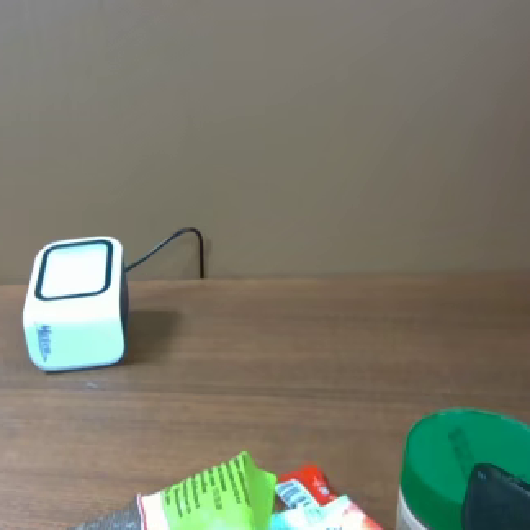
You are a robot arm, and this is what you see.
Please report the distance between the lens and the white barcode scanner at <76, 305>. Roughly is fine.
47 centimetres.
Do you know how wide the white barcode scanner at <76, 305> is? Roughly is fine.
9 centimetres.
